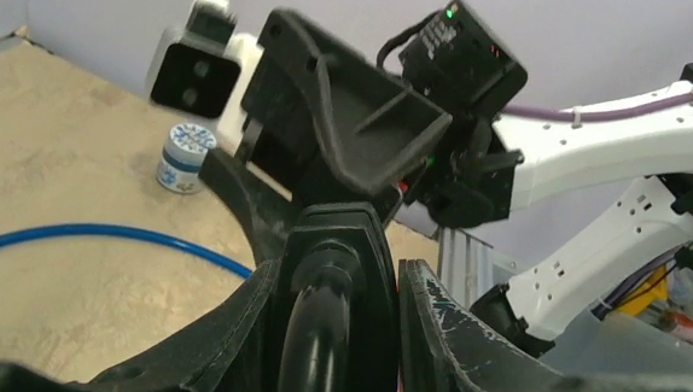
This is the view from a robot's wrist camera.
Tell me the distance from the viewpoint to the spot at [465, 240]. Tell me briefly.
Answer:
The depth is 0.869 m.
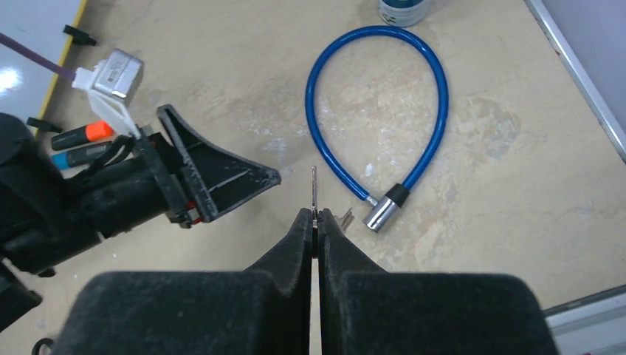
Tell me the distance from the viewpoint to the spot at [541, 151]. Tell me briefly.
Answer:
The depth is 0.351 m.
